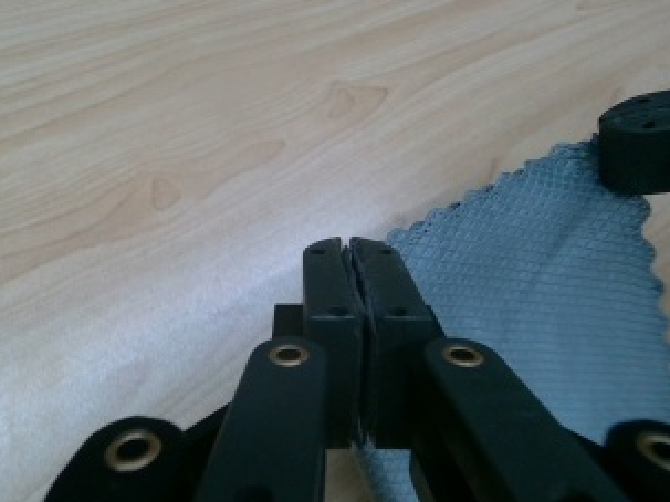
depth of the point at (237, 259)
Answer:
18.0 centimetres
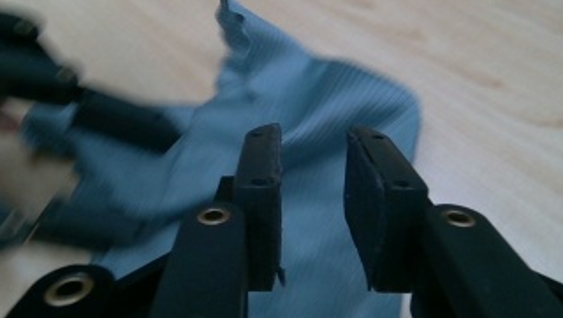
depth of the point at (85, 101)
Answer:
14.6 centimetres
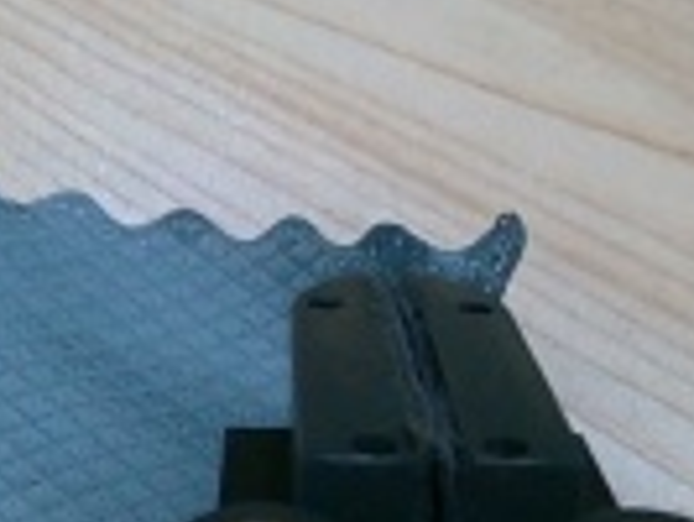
depth of the point at (467, 341)
Answer:
9.4 centimetres
